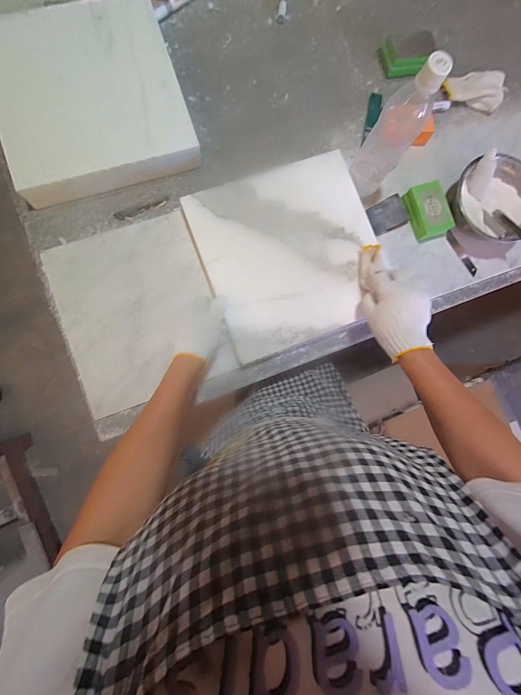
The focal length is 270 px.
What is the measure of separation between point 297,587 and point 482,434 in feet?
0.954

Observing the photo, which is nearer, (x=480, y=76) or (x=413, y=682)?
(x=413, y=682)

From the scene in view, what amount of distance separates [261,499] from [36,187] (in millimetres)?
561

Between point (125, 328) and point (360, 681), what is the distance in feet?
1.547

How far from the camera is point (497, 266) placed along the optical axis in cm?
52.1

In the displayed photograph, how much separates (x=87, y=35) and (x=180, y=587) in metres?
0.768

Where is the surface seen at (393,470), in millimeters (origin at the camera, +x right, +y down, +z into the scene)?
(96, 88, 191)

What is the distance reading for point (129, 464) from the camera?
291 mm

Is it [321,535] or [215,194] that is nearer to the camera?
[321,535]

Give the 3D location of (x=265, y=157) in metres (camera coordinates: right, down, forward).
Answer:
(0.009, -0.368, 0.514)

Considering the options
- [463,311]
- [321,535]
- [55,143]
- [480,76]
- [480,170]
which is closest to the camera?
[321,535]

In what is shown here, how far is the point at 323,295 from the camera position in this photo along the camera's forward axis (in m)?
0.464

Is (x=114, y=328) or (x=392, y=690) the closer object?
(x=392, y=690)

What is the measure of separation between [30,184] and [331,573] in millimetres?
616

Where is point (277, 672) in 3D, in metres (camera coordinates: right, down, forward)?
(0.008, 0.149, 0.122)

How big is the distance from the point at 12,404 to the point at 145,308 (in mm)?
1105

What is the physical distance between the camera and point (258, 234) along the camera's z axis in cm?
46.0

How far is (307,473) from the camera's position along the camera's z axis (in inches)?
7.64

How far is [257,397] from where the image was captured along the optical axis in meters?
0.539

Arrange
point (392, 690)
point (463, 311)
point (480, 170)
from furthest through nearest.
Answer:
1. point (463, 311)
2. point (480, 170)
3. point (392, 690)

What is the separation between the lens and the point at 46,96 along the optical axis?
1.398 feet

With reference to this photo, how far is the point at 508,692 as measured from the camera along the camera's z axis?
109 mm

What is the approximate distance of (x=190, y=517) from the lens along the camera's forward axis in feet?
0.613
